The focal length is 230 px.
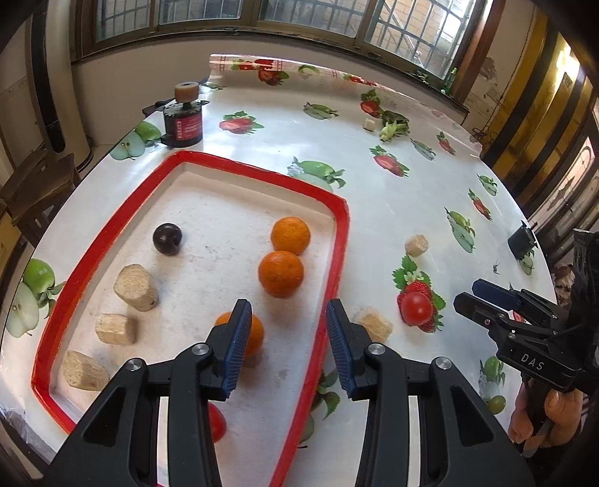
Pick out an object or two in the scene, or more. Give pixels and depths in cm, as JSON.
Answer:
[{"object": "dark plum", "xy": [167, 238], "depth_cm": 17.8}, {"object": "tabletop", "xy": [393, 209], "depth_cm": 29.0}]

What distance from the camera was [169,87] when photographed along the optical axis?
3.499ft

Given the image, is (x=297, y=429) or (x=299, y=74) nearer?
(x=297, y=429)

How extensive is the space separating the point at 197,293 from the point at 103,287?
0.09 metres

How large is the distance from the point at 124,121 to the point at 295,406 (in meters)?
1.97

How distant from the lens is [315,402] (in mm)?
146

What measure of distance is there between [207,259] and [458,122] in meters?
1.64

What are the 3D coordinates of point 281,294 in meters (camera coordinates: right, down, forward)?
(-0.005, 0.038, 0.177)

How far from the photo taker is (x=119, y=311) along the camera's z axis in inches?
5.91

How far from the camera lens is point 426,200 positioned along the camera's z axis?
0.33 meters

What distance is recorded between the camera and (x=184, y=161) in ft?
0.79

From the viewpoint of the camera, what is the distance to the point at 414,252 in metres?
0.24

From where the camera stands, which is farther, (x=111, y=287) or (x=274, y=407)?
(x=111, y=287)

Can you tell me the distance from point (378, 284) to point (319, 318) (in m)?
0.08

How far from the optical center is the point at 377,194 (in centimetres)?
29.9

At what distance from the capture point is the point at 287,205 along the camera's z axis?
251 millimetres

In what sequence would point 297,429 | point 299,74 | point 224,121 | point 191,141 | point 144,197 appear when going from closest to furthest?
point 297,429 < point 144,197 < point 191,141 < point 224,121 < point 299,74

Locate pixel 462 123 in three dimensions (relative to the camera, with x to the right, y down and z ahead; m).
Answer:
(1.127, -0.784, 1.006)
